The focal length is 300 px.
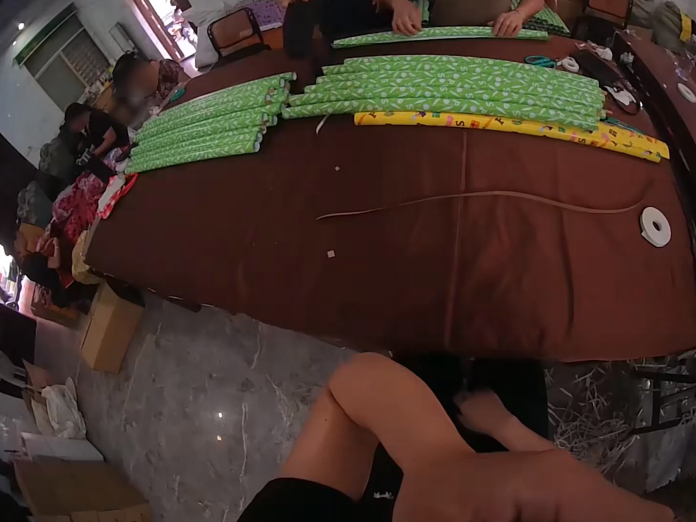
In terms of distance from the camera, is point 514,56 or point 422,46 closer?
point 514,56

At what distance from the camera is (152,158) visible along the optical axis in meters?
0.824

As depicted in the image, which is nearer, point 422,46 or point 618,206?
point 618,206

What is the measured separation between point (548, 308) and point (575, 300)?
0.049 meters

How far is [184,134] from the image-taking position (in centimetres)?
75.1

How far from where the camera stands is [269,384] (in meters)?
1.256

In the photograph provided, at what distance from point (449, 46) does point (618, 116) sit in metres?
0.558

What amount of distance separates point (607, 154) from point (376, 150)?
49.6cm

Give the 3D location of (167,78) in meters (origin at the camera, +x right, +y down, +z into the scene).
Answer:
(-1.164, -1.101, 1.328)

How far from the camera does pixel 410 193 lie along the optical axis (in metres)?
0.501

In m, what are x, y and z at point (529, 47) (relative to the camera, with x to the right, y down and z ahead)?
(0.542, -0.670, 0.612)

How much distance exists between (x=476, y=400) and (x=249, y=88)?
3.001 feet

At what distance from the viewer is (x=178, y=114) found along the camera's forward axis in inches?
30.58

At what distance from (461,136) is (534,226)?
0.232 m

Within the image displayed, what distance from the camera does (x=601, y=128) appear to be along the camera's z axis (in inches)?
15.62

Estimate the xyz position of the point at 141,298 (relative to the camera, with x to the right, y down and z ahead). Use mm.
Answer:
(-1361, 248, 1588)

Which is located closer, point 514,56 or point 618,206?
point 618,206

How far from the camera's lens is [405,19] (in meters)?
0.637

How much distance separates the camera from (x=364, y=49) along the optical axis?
0.765 metres

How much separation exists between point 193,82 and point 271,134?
52.80 inches

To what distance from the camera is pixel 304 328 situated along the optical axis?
1.854ft
